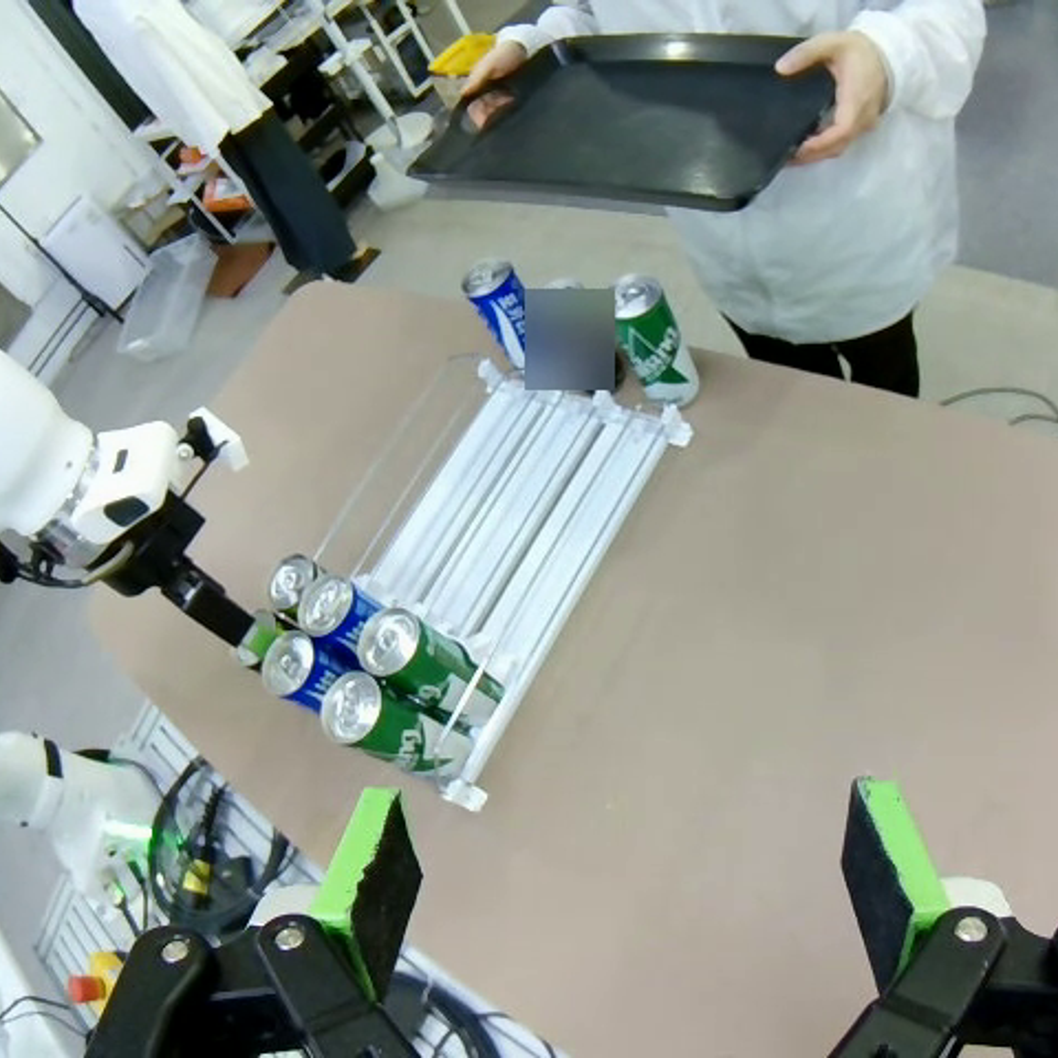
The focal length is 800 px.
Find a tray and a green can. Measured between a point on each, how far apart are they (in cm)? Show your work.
Tray: at (662, 120), depth ≈ 62.5 cm
Green can: at (649, 331), depth ≈ 64.6 cm
Offset in the image plane ≈ 19.1 cm
Depth offset = 64.6 - 62.5 = 2.1 cm
Total distance = √(offset in the image plane² + depth offset²) = √(19.1² + 2.1²) = 19.2 cm
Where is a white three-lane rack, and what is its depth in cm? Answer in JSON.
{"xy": [481, 523], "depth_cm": 73.7}
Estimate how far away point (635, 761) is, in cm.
59.3
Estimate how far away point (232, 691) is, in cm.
75.4
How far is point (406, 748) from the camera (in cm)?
55.2
